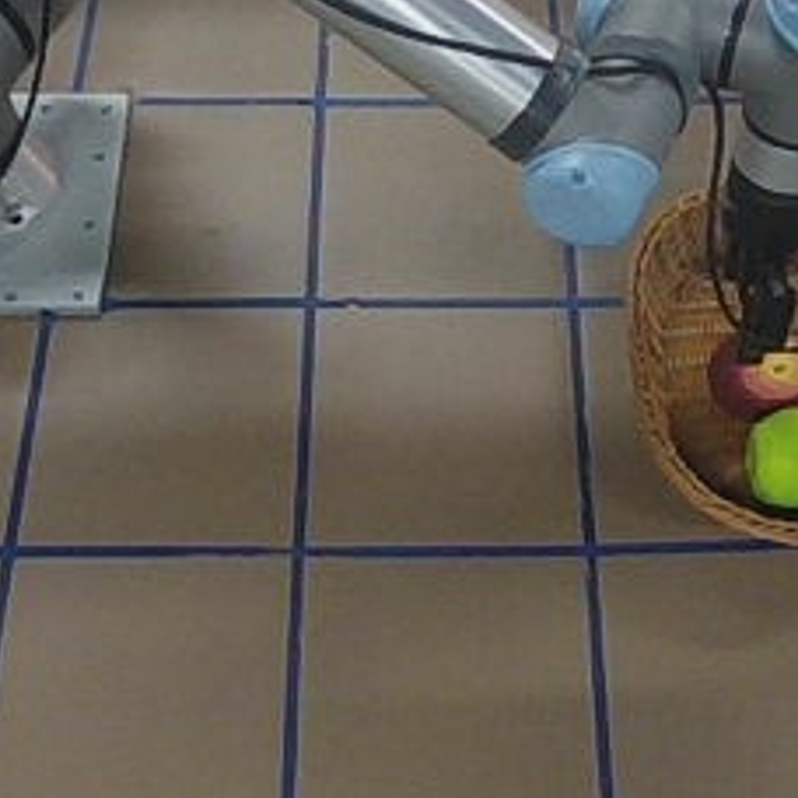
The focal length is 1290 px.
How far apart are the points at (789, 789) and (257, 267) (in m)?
0.638
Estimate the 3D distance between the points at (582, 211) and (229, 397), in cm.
46.6
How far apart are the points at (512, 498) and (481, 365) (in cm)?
13.1
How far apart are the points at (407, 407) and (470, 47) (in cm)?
43.8
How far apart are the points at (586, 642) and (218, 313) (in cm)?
44.4
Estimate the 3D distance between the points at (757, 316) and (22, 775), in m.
0.651
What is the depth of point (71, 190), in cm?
122.5
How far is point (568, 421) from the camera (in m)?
1.121
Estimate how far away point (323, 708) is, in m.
1.001
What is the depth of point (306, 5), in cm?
75.8
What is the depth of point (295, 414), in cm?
112.6
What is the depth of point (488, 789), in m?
0.970
